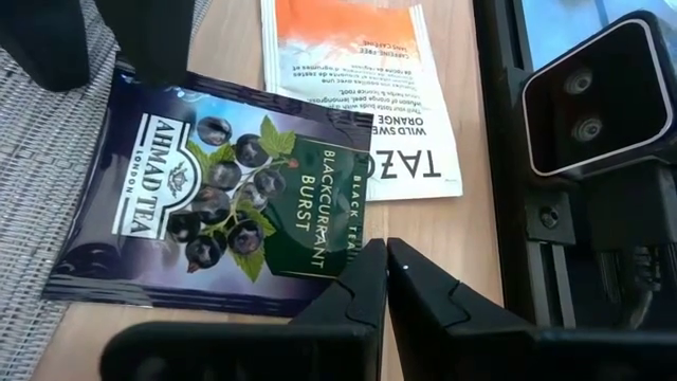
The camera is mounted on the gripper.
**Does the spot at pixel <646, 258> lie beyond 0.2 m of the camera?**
No

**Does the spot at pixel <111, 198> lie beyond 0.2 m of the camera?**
No

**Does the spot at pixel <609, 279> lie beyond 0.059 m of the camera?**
Yes

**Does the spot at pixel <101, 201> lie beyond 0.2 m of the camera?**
No

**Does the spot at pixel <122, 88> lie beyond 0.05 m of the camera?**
Yes

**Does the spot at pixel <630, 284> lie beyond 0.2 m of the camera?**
No

